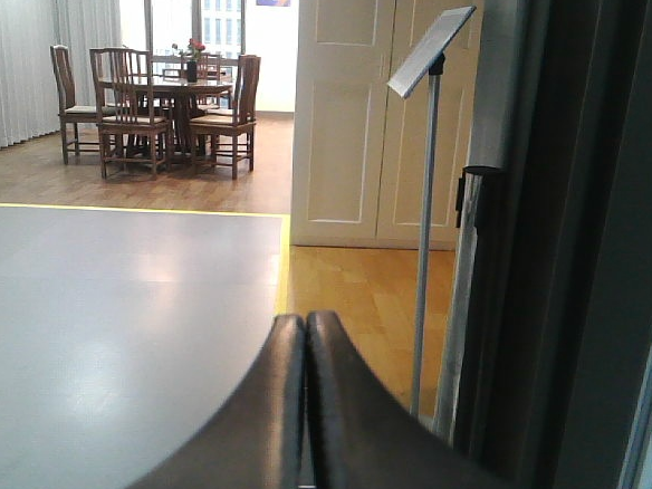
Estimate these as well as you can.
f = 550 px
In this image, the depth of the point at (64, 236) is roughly 3.00 m.
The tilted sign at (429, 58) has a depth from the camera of 1.04 m.
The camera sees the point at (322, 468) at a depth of 0.08 m.
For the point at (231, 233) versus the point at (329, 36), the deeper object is the point at (231, 233).
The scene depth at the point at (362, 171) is 2.86 m.
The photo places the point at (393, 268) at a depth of 2.71 m.
